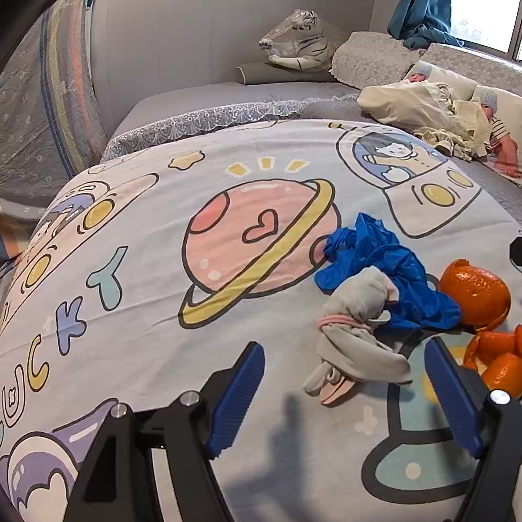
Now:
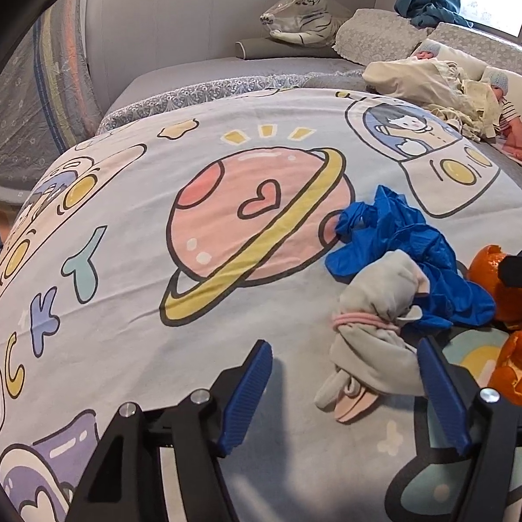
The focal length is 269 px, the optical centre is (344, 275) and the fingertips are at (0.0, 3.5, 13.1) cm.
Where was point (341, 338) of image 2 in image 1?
[324, 336]
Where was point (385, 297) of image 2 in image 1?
[356, 302]
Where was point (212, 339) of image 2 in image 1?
[221, 340]
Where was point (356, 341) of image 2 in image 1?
[335, 338]
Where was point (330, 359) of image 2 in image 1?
[316, 354]
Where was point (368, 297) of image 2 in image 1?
[344, 302]
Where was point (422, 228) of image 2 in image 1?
[395, 248]
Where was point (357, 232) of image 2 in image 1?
[340, 253]
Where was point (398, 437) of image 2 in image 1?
[373, 419]
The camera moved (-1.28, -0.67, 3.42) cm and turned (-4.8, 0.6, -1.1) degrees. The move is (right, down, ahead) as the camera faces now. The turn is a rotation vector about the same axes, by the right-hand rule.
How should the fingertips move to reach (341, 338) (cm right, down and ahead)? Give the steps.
Same point in image 1: (324, 336)
Lens distortion: small
Corrected for the turn = (324, 336) rotated by (4.8, -0.6, 1.1) degrees = (321, 312)
Shift in y = 312 - 338 = -26 px
Pixels from centre = 312 - 275 = 37 px
Depth = (focal length * move down - pixels from centre * move ahead) / shift = (269 * (-0.67) - 37 * 3.42) / (-26) = (-180.23 - 126.54) / (-26) = -306.77 / (-26) = 11.8 cm
Right of the camera = (x - centre x) * depth / focal length = (341 - 344) * 11.8 / 269 = -0.1 cm
Down from the camera = (y - centre y) * depth / focal length = (338 - 275) * 11.8 / 269 = 2.8 cm
Offset = (right, down, depth) - fingertips = (-0.1, 2.8, 11.8) - (0.0, 3.5, 13.1) = (-0.1, -0.7, -1.3) cm
Between the fingers? yes
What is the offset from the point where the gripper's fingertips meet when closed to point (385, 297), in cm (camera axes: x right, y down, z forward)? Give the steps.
Same point in image 1: (356, 302)
Lens distortion: small
Corrected for the turn = (356, 302) rotated by (4.8, -0.6, 1.1) degrees = (353, 280)
Shift in x = 353 - 385 = -32 px
Pixels from centre = 353 - 344 = 9 px
Depth = (focal length * move right - pixels from centre * move ahead) / shift = (269 * (-1.28) - 9 * 3.42) / (-32) = (-344.32 - 30.78) / (-32) = -375.1 / (-32) = 11.7 cm
Right of the camera = (x - centre x) * depth / focal length = (385 - 344) * 11.7 / 269 = 1.8 cm
Down from the camera = (y - centre y) * depth / focal length = (297 - 275) * 11.7 / 269 = 1.0 cm
Offset = (right, down, depth) - fingertips = (1.8, 1.0, 11.7) - (0.0, 3.5, 13.1) = (1.8, -2.5, -1.4) cm
Between the fingers? no
